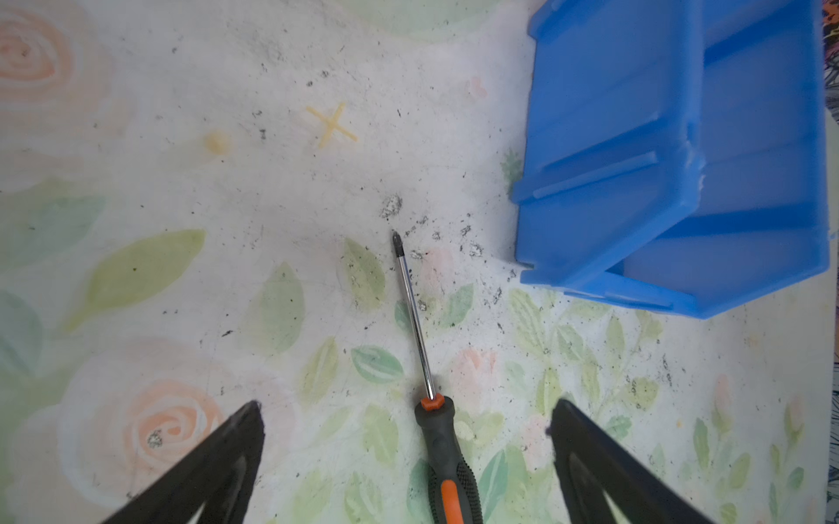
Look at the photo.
<question>If the image is split into two equal columns numbered 0 and 1 from the right, which holds the bin at (636, 136), column 0 or column 1?
(A) column 0 (B) column 1</question>
<answer>(A)</answer>
<question>After a horizontal flip of this frame, like a selfie preview, where would the bin at (636, 136) appear: right or left?
(A) left (B) right</question>
<answer>(A)</answer>
